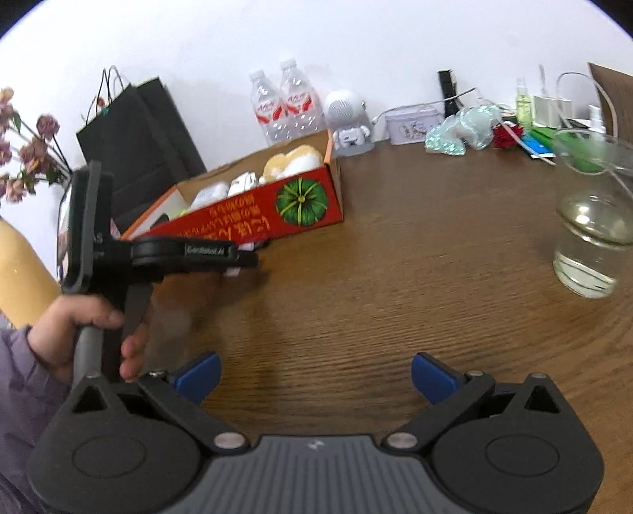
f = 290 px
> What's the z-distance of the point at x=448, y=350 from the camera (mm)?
171 mm
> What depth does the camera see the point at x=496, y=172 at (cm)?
32.0 cm
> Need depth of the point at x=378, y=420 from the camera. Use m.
0.151 m
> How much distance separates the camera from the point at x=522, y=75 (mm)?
403 mm
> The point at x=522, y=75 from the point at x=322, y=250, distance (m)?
0.620 m
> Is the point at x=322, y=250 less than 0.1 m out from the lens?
nope
